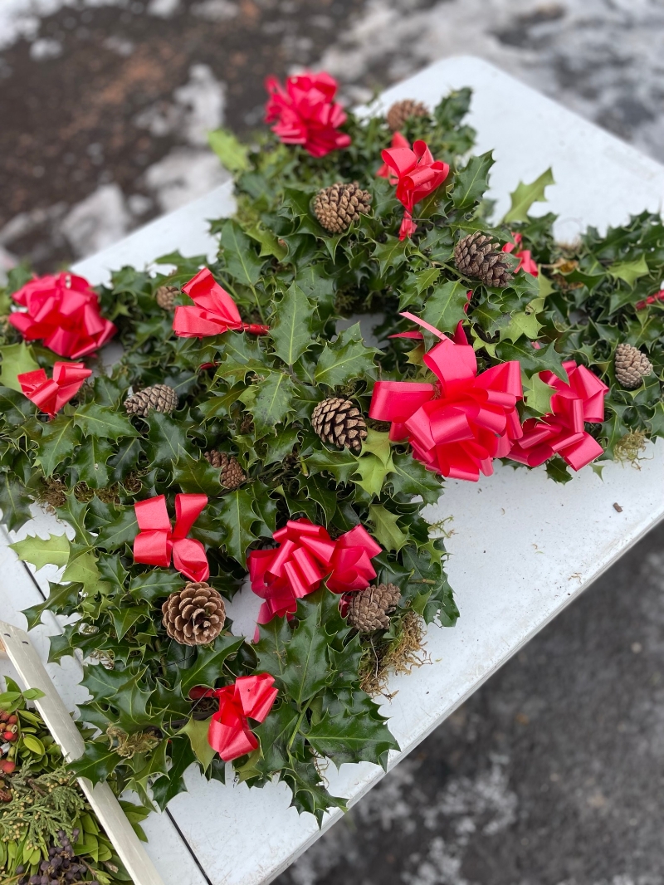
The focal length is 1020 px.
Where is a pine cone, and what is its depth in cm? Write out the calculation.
Location: (194, 614)
Edge pixels: (172, 638), (216, 590)
Span in pixels = sqrt((216 - 172)**2 + (638 - 590)**2) = 65 px
Actual span ~ 5.1 cm
Distance = focal length * actual span / span in pixels = 1020 * 5.1 / 65 = 80.0 cm
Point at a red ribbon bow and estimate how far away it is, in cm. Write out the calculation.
Location: (454, 409)
Edge pixels: (376, 383), (518, 437)
Span in pixels = sqrt((518 - 376)**2 + (437 - 383)**2) = 152 px
Actual span ~ 12.0 cm
Distance = focal length * actual span / span in pixels = 1020 * 12.0 / 152 = 80.5 cm
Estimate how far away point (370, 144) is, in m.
1.072
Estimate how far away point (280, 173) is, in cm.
104.8
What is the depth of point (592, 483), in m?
0.956
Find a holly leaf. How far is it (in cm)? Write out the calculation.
Location: (353, 739)
Edge pixels: (306, 734), (398, 745)
Span in pixels = sqrt((398 - 306)**2 + (745 - 734)**2) = 93 px
Actual span ~ 7.2 cm
Distance = focal length * actual span / span in pixels = 1020 * 7.2 / 93 = 79.0 cm
